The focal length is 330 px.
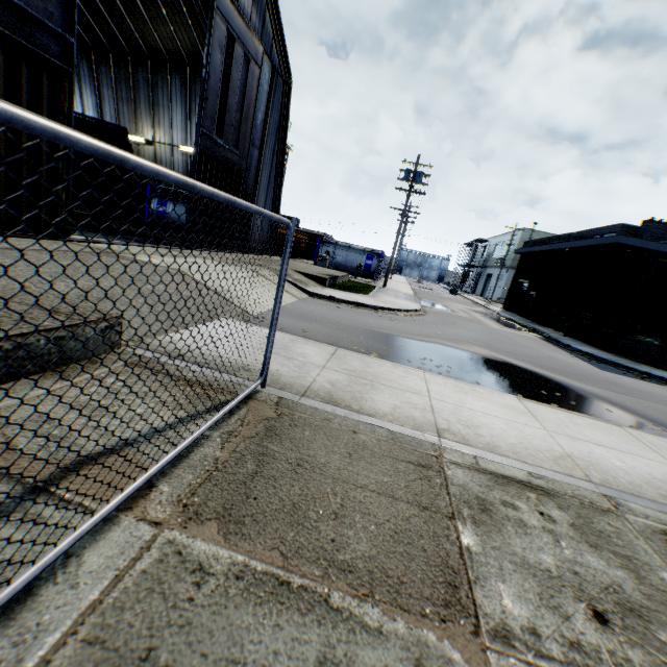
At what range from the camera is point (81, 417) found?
121 inches

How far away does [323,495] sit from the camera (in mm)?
2801

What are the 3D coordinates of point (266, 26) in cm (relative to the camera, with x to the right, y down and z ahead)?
(-347, -1585, 1722)

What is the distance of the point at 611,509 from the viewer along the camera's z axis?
11.7 ft

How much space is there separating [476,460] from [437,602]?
2.10 meters

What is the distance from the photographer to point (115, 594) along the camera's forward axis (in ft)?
5.76

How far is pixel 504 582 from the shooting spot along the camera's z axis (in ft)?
7.80

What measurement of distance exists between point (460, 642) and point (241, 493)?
1.69 meters

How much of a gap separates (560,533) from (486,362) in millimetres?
7454

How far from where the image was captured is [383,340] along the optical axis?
970 cm

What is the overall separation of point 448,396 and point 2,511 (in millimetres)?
5500

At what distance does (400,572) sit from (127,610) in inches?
63.8

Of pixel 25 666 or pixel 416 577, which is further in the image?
pixel 416 577

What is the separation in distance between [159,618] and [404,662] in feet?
4.23

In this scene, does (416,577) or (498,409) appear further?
(498,409)

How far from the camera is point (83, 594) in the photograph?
1.72 m

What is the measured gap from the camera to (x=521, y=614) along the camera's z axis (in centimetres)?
217

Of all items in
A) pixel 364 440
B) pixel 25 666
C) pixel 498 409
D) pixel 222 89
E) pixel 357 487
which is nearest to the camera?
pixel 25 666

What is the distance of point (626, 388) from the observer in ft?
35.9

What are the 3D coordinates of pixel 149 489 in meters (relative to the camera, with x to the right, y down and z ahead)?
(-1.36, 1.15, 2.46)

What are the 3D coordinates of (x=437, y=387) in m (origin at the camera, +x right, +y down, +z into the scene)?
(1.91, 0.99, 6.13)

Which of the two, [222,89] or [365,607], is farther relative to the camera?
[222,89]

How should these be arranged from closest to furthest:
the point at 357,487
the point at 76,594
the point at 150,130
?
the point at 76,594 → the point at 357,487 → the point at 150,130
